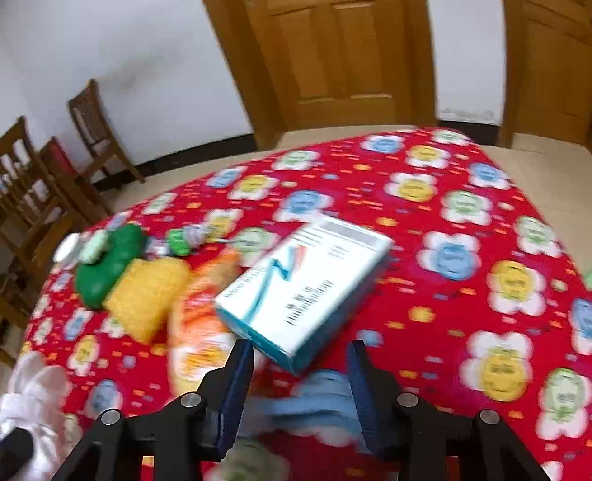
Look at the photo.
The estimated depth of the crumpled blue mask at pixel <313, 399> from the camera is ten centimetres.
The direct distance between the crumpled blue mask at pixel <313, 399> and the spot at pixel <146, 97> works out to one hundred eighty-five centimetres.
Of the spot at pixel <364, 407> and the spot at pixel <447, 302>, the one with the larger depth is the spot at pixel <447, 302>.
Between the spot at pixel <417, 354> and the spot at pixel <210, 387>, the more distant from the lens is the spot at pixel <417, 354>.
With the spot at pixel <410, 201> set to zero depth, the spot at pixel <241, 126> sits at one hundred thirty centimetres.
